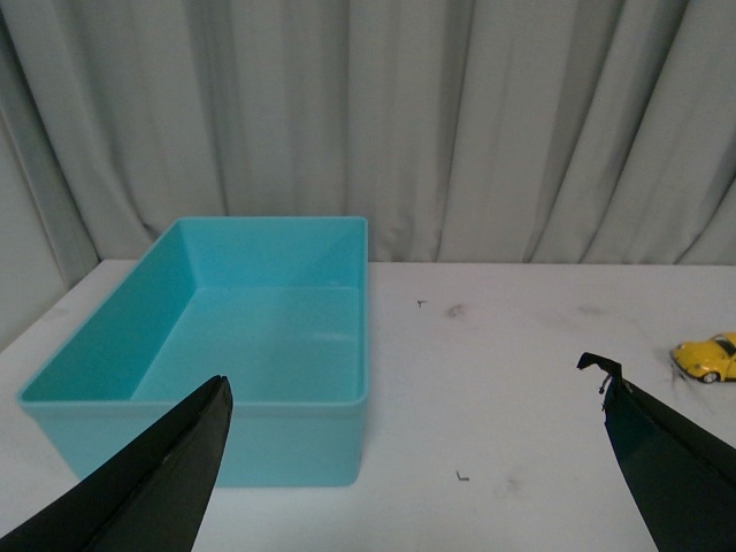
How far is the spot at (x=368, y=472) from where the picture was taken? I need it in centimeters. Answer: 37.9
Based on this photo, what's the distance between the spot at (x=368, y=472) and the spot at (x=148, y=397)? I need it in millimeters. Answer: 226
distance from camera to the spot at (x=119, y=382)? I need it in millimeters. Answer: 427
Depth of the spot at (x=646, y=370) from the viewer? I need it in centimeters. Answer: 49.3
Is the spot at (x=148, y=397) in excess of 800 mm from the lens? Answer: nope
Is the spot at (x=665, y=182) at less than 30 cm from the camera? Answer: nope
